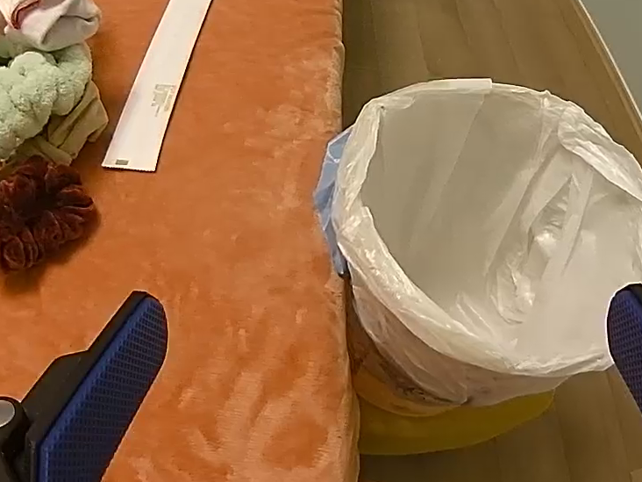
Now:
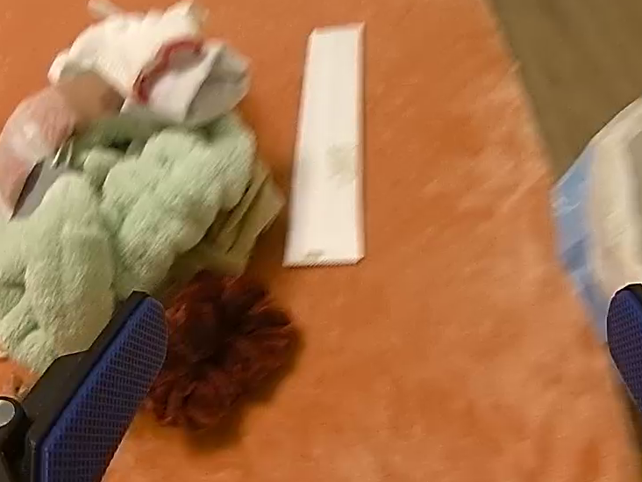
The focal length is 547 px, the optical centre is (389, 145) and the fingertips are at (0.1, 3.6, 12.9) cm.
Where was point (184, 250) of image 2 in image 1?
[24, 138]
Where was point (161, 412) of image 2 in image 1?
out of view
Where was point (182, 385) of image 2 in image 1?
[3, 234]
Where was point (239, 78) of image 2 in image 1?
[89, 20]
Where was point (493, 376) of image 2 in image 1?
[231, 275]
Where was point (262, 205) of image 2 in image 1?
[90, 117]
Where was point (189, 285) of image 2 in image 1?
[22, 164]
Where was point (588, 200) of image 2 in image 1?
[343, 154]
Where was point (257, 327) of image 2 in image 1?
[64, 203]
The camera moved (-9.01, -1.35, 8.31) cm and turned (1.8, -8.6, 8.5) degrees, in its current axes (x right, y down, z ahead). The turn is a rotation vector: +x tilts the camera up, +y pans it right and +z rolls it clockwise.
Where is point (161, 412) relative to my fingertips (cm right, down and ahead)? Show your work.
Match in image 1: out of view, so can't triangulate
Depth by eye ≈ 21.2 cm
Right of the camera ≈ -10.4 cm
Down from the camera ≈ 12.2 cm
Offset = (right, down, depth) − fingertips = (-10.4, 12.2, 21.2) − (0.1, 3.6, 12.9) = (-10.5, 8.6, 8.3) cm
Would the fingertips close on that exact spot? no
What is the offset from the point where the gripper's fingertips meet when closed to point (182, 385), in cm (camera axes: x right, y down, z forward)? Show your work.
Match in image 1: (3, 234)
Lens distortion: too large to triangulate
Depth by eye ≈ 22.0 cm
Right of the camera ≈ -9.5 cm
Down from the camera ≈ 11.0 cm
Offset = (right, down, depth) − fingertips = (-9.5, 11.0, 22.0) − (0.1, 3.6, 12.9) = (-9.6, 7.4, 9.1) cm
Would the fingertips close on that exact spot? no
